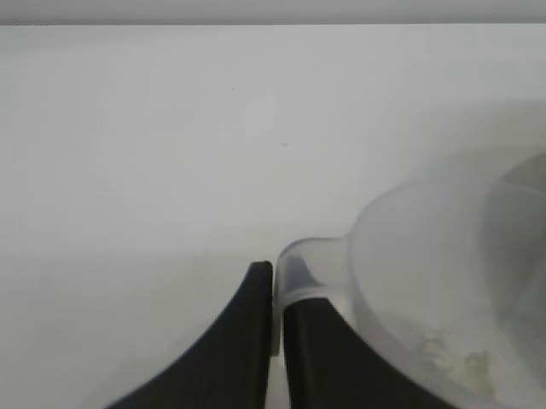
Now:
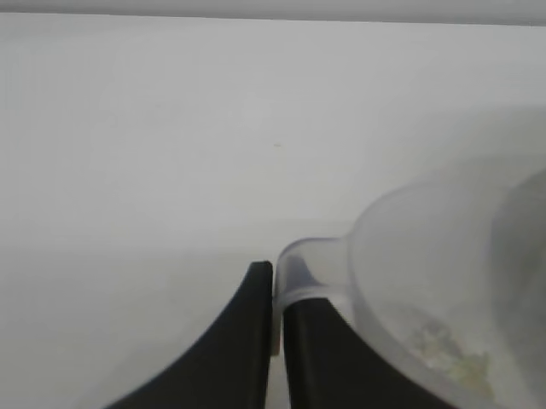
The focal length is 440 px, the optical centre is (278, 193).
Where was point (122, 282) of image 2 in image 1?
[151, 274]
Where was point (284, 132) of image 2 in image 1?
[291, 132]
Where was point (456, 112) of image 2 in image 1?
[451, 109]
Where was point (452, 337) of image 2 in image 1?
[452, 314]
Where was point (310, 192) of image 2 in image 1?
[317, 187]
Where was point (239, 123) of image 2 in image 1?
[248, 125]
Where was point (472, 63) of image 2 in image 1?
[465, 61]
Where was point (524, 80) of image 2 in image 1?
[515, 76]
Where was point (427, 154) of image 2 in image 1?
[425, 149]
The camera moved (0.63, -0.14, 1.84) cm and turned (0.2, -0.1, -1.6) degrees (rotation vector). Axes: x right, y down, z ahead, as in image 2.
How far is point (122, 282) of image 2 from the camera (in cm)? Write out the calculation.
In image 1: (151, 274)
Lens distortion: small
Corrected for the turn = (151, 274) rotated by (-0.2, 0.1, 1.6) degrees = (150, 272)
Shift in x = 150 - 122 = 28 px
Pixels from centre = 150 - 278 = -128 px
Depth = (focal length * move right - pixels from centre * move ahead) / shift = (440 * 0.63 - (-128) * 1.84) / 28 = (277.2 - (-235.52)) / 28 = 512.72 / 28 = 18.3 cm
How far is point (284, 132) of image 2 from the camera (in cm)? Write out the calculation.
In image 1: (291, 132)
Lens distortion: small
Corrected for the turn = (291, 132) rotated by (-0.2, 0.1, 1.6) degrees = (293, 134)
Shift in x = 293 - 284 = 9 px, too small to triangulate
Estimated depth: about 27.1 cm
